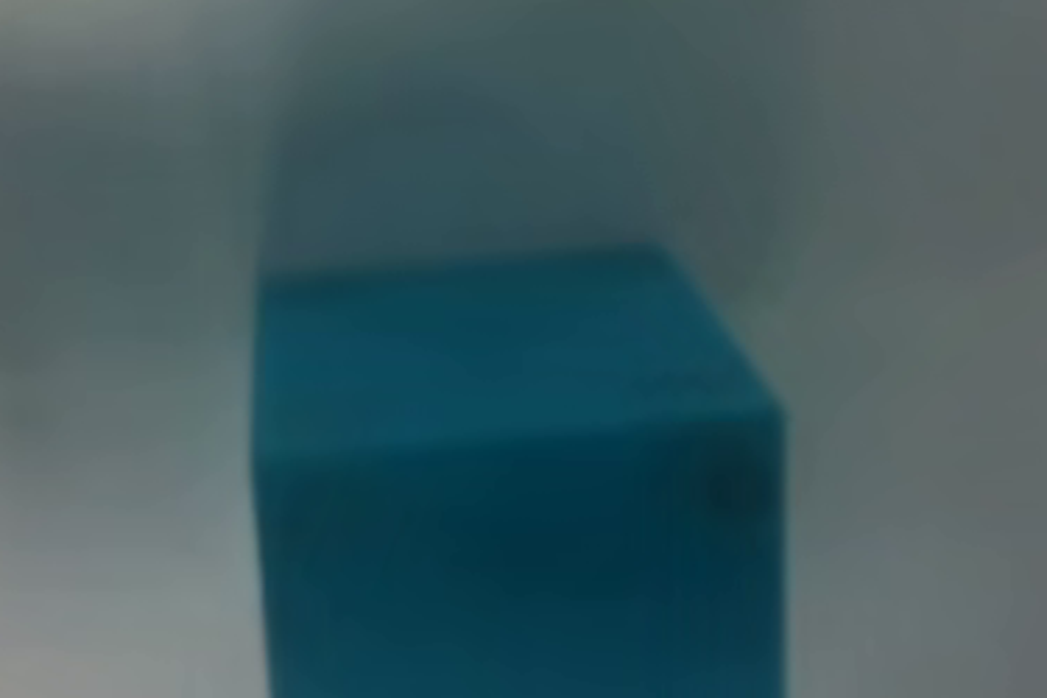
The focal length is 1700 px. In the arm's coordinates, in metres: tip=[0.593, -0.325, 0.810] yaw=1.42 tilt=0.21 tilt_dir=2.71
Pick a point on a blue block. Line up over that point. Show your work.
Blue block: pixel (520, 462)
Spot straight below the gripper: (476, 591)
Error right in the image ≈ 0.003 m
Error up in the image ≈ 0.009 m
Image right, in the arm's axes = (cos(yaw), sin(yaw)) = (cos(1.42), sin(1.42)) = (0.150, 0.989)
Image up, in the arm's axes = (-sin(yaw), cos(yaw)) = (-0.989, 0.150)
Move = error right × image right + error up × image up = 0.003 × (0.150, 0.989) + 0.009 × (-0.989, 0.150) = (-0.008, 0.004) m
Target = tip + move = (0.593, -0.325) + (-0.008, 0.004) = (0.585, -0.321) m
Distance to move = √((-0.008)² + 0.004²) = 0.009 m
Lined up already (within 0.02 m)? 0.009 < 0.02, so yes
